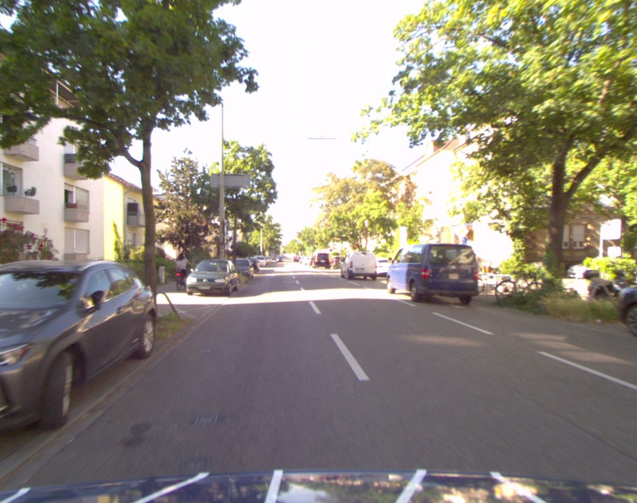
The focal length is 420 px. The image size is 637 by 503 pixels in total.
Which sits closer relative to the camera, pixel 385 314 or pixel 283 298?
pixel 385 314

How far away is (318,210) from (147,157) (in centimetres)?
5463

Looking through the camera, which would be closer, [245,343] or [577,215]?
[245,343]

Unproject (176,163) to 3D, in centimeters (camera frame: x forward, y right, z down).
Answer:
(3698, -1293, -791)

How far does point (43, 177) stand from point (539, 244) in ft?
109

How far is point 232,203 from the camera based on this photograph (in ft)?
84.8

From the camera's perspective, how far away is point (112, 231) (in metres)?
35.1

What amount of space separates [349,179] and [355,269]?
33.4 metres

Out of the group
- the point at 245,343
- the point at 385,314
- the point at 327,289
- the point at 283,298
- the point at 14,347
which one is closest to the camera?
the point at 14,347

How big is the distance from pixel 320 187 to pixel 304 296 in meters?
44.9

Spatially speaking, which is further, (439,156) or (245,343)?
(439,156)

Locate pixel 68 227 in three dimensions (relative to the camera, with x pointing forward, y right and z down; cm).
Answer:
(2554, -1605, -152)

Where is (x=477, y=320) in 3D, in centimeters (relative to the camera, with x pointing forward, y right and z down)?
(1072, 382, 169)

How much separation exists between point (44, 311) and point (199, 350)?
2947 millimetres

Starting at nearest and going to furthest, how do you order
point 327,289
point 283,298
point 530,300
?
point 530,300 → point 283,298 → point 327,289

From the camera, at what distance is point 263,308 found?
524 inches

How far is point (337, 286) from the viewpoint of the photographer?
797 inches

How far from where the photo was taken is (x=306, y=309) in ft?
40.6

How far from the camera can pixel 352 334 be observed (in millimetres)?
8519

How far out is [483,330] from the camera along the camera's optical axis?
30.1ft

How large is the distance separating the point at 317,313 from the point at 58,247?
20.5m

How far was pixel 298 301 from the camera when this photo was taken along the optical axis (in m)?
14.5

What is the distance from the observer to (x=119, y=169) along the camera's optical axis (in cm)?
906
